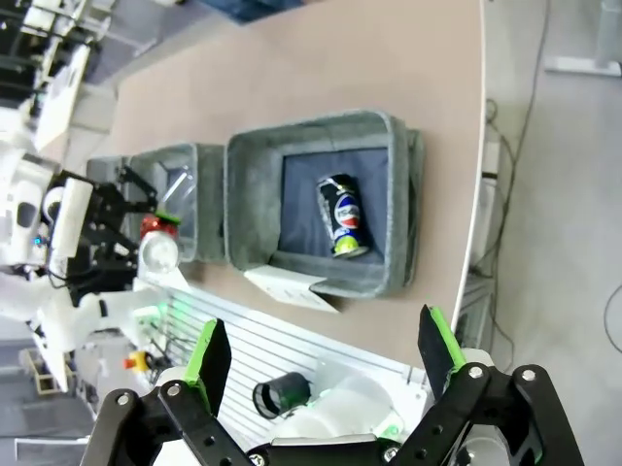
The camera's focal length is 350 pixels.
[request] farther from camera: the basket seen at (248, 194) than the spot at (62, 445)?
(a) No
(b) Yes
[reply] a
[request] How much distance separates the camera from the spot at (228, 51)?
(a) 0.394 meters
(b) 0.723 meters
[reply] b
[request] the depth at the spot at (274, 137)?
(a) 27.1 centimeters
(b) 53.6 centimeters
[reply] b
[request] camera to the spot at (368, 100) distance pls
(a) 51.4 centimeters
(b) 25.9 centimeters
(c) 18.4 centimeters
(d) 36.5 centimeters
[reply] a
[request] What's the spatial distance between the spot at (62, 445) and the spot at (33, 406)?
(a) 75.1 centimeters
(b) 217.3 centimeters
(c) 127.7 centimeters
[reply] a
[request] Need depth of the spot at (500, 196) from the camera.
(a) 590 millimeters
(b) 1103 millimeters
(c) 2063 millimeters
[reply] b
